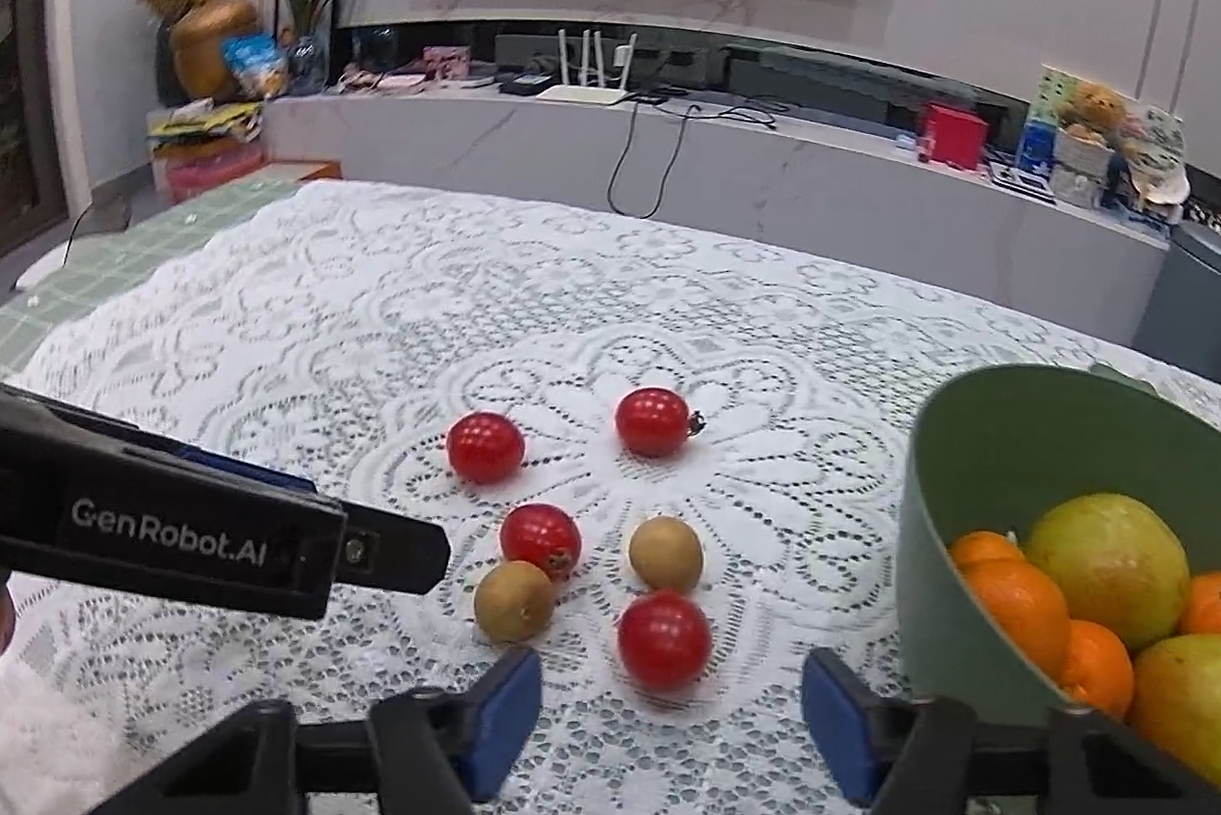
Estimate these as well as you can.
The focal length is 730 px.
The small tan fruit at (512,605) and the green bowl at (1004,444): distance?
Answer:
19.2 centimeters
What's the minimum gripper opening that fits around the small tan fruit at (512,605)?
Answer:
2.7 centimeters
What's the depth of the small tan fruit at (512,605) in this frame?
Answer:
22.2 centimeters
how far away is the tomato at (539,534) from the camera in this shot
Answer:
24.4 centimeters
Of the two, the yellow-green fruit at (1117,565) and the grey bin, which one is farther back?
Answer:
the grey bin
